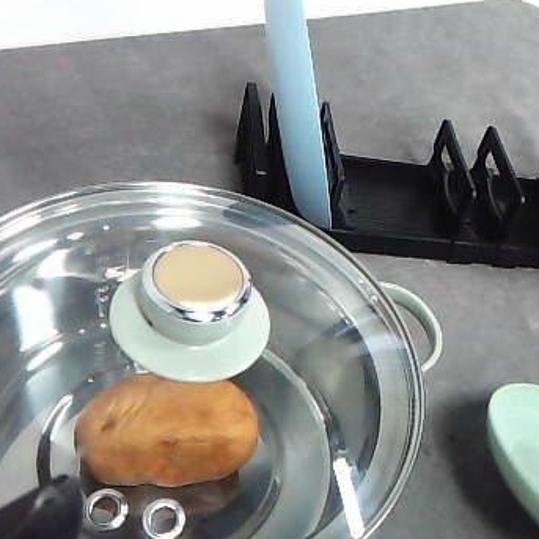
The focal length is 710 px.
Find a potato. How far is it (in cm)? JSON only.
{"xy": [150, 429], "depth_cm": 36.3}
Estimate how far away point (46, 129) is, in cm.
62.8
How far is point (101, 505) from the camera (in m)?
0.110
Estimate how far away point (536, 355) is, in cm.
61.3
